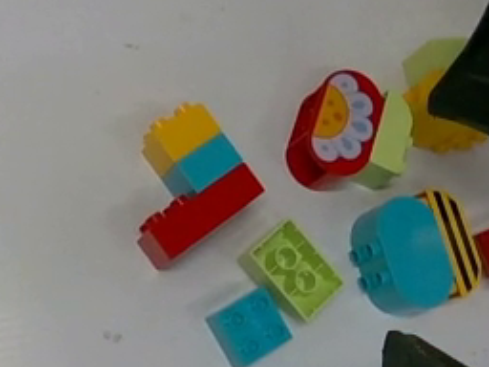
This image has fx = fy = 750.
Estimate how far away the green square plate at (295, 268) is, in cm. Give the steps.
Actual size ~ 4.9 cm
Edges: (261, 237), (322, 306)
Apparent size = sqrt((322 - 261)**2 + (306 - 237)**2) = 92 px
Distance = focal length * actual size / apparent size = 750 * 4.9 / 92 = 39.9 cm
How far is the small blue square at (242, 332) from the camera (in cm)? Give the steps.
Actual size ~ 3.6 cm
Edges: (220, 345), (280, 311)
Apparent size = sqrt((280 - 220)**2 + (345 - 311)**2) = 69 px
Distance = focal length * actual size / apparent size = 750 * 3.6 / 69 = 39.1 cm
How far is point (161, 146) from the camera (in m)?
0.380
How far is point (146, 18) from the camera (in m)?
0.419
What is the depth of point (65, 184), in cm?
38.9
